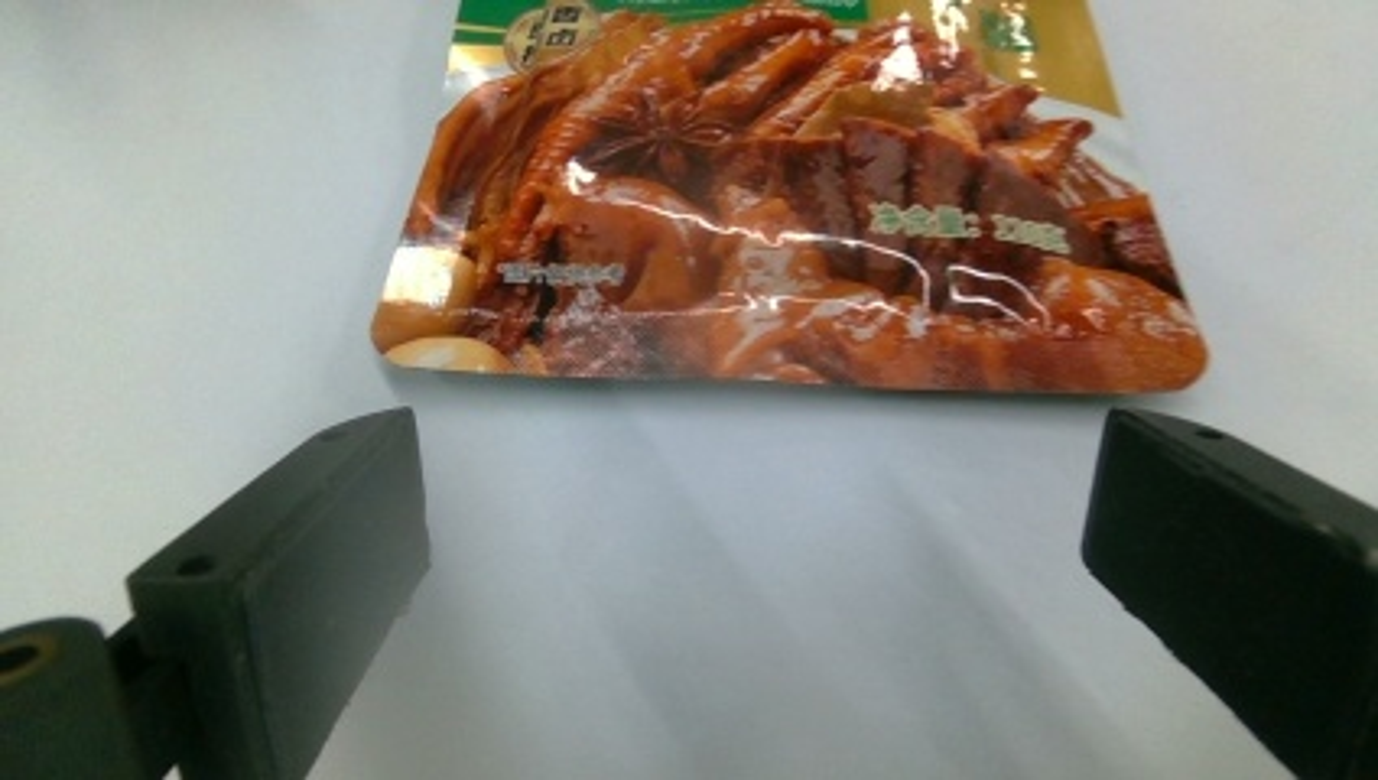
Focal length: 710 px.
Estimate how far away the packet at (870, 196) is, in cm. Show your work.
Actual span ≈ 16.0 cm
Edge pixels: (417, 196), (1145, 196)
Span in the image = 1145 - 417 = 728 px
Depth = focal length * actual span / span in the image = 710 * 16.0 / 728 = 15.6 cm
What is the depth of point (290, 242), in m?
0.160
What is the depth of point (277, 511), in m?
0.065
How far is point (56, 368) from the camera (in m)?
0.148
